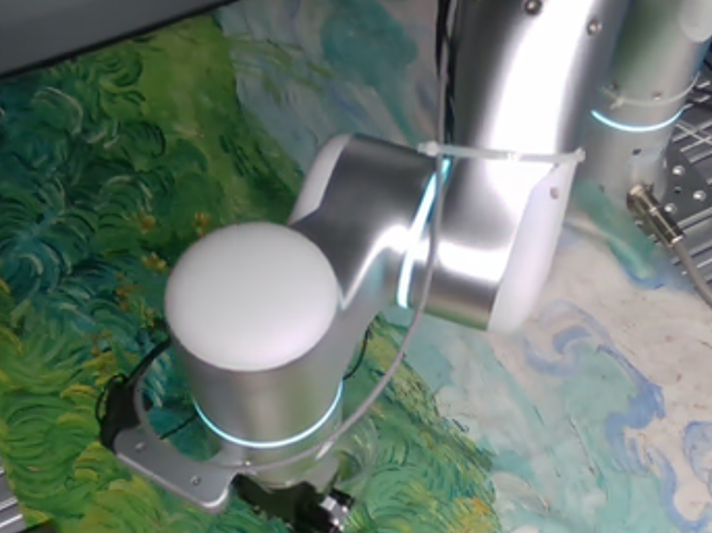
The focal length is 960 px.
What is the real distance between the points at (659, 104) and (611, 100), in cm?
5.1
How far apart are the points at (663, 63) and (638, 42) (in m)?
0.036
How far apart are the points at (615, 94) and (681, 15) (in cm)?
13.1
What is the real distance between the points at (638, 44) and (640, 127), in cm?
11.8
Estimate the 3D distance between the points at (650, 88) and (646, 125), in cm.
6.1
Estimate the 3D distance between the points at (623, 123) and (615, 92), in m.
0.045
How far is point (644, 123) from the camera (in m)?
1.073
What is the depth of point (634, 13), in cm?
96.4
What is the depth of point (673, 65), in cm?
99.6
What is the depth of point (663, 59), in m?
0.987
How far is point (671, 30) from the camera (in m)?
0.953
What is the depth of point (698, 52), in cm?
99.9
